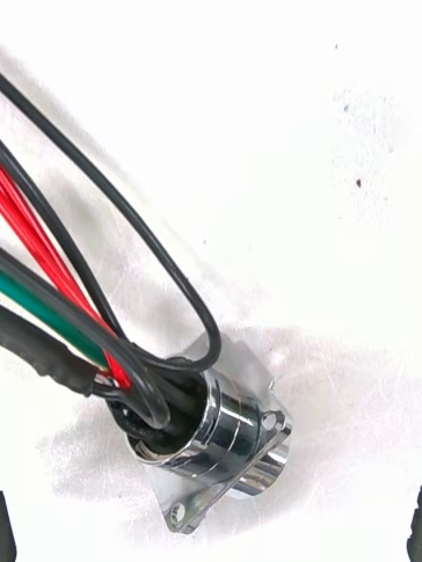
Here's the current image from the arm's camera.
farther target (the spot at (x=281, y=481), the spot at (x=50, y=24)) = The spot at (x=281, y=481)
camera depth of the spot at (x=60, y=130) = 8.7 centimetres
the spot at (x=308, y=371) distance from lens = 11.5 centimetres
farther one between the spot at (x=298, y=15) and the spot at (x=136, y=516) = The spot at (x=136, y=516)
the spot at (x=126, y=63) → the spot at (x=298, y=15) length = 3.3 centimetres
lens-to-spot at (x=126, y=63) distance = 8.5 centimetres
real distance the spot at (x=136, y=516) to the spot at (x=281, y=481) = 4.2 centimetres
